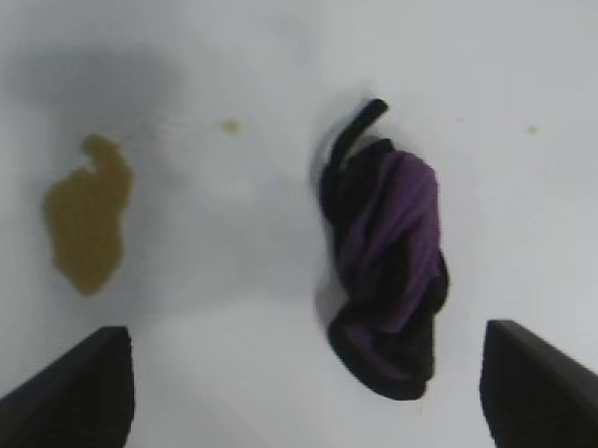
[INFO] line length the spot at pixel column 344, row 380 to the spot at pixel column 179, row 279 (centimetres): 9
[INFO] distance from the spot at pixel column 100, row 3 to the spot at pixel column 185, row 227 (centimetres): 12
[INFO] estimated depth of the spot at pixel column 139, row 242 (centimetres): 27
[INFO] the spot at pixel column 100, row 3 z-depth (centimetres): 28
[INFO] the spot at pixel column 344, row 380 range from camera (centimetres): 26
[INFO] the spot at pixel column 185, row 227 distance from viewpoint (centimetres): 27
